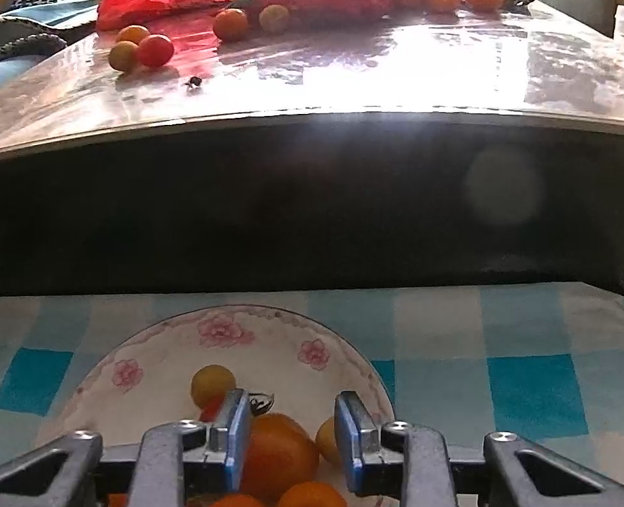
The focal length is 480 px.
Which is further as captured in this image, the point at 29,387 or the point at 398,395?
the point at 29,387

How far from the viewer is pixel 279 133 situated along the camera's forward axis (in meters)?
0.242

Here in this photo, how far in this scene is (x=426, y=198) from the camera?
26.6 cm

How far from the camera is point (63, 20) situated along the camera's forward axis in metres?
0.772

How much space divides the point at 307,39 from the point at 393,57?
0.094 metres

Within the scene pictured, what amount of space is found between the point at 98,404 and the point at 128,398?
19 millimetres

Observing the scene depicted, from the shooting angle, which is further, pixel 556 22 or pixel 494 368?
pixel 556 22

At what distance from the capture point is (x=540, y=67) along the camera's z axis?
0.923 feet

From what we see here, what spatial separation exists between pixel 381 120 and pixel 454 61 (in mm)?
106

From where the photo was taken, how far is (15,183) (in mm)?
275

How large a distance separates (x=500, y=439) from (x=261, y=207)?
0.215m

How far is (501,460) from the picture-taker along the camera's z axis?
7.8 centimetres

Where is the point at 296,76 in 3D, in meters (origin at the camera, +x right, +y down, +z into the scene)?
(-0.008, -0.106, 0.277)

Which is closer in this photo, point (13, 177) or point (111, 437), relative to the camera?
point (111, 437)

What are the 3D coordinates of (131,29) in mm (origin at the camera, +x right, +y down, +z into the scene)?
(-154, -199, 370)

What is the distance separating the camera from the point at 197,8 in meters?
0.615

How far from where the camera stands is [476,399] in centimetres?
25.5
